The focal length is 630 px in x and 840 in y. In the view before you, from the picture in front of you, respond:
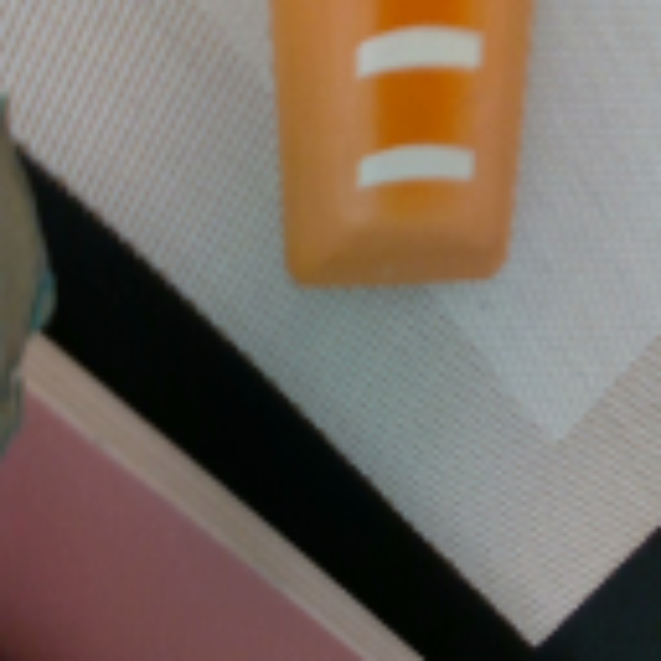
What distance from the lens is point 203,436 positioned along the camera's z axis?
162 millimetres

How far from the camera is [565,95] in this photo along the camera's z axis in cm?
12.8

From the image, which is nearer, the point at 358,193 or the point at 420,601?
the point at 358,193

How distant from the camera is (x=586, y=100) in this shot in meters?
0.13

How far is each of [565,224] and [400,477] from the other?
6.3 centimetres

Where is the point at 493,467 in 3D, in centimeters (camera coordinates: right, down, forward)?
(4.2, 2.5, 16.4)

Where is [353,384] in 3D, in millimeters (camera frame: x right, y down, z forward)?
(6, 9, 155)

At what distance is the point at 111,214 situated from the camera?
0.457 feet

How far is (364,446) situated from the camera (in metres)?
0.16

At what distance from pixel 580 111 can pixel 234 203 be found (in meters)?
0.07

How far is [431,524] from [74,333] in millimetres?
98

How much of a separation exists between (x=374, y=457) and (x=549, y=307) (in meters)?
0.05

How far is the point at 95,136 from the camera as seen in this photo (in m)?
0.13

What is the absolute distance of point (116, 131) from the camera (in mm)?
133

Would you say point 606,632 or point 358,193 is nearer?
point 358,193

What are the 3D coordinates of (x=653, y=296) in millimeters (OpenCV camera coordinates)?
(74, -7, 145)

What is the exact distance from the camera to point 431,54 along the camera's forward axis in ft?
0.33

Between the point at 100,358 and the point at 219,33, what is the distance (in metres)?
0.07

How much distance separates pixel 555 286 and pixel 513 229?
1.5 cm

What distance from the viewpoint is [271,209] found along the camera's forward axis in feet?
0.46
